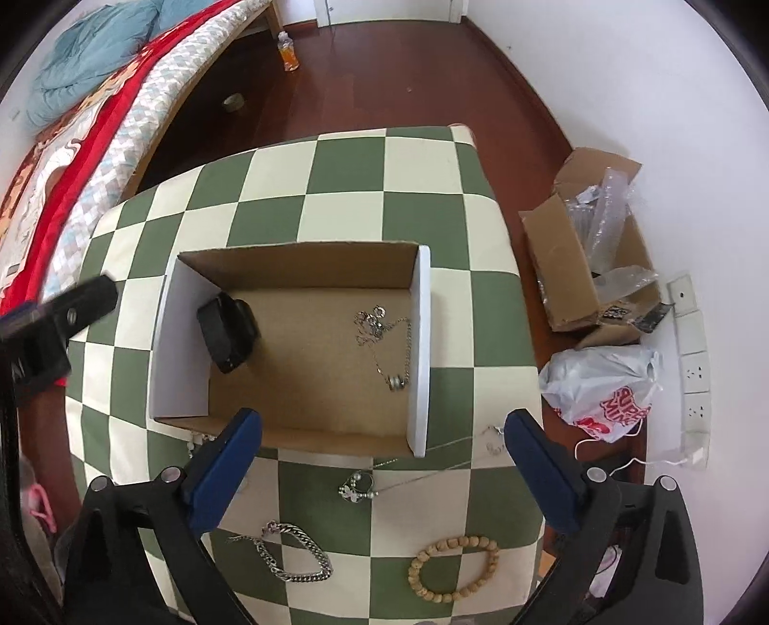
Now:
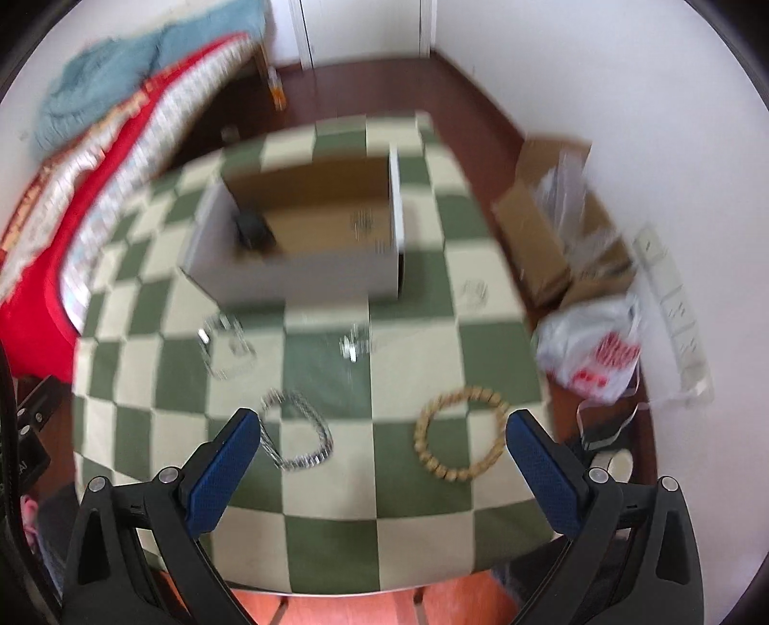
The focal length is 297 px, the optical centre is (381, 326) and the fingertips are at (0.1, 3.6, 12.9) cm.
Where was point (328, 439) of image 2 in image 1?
[327, 565]
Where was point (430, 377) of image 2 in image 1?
[432, 522]
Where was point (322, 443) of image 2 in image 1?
[321, 567]
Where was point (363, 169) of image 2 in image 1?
[381, 256]
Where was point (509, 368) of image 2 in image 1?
[515, 518]
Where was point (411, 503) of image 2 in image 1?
[400, 613]
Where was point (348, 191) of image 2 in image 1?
[356, 279]
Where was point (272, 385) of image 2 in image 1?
[271, 517]
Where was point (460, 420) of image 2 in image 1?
[454, 557]
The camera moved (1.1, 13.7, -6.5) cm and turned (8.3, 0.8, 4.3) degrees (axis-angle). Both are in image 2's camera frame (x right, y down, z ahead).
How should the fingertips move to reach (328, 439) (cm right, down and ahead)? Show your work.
In image 1: (327, 565)
Lens distortion: too large to triangulate
Depth ≈ 21.7 cm
Right of the camera ≈ -4.1 cm
Down from the camera ≈ 8.8 cm
Offset = (right, down, depth) - fingertips = (-4.1, 8.8, 21.7) - (0.1, 3.6, 12.9) = (-4.2, 5.2, 8.8) cm
Between the fingers? no
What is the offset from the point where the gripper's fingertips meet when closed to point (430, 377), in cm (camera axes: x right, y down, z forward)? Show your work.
In image 1: (432, 522)
Lens distortion: too large to triangulate
Depth ≈ 23.2 cm
Right of the camera = (x - centre x) · depth / focal length = (430 - 381) · 23.2 / 297 = 3.8 cm
Down from the camera = (y - centre y) · depth / focal length = (377 - 326) · 23.2 / 297 = 4.0 cm
Offset = (right, down, depth) - fingertips = (3.8, 4.0, 23.2) - (0.1, 3.6, 12.9) = (3.7, 0.4, 10.3) cm
Between the fingers? no
